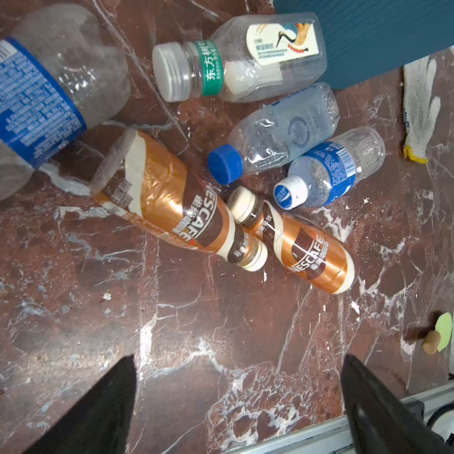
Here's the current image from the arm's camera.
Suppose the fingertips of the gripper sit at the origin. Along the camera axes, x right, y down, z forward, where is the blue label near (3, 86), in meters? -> (-0.122, -0.119, 0.039)
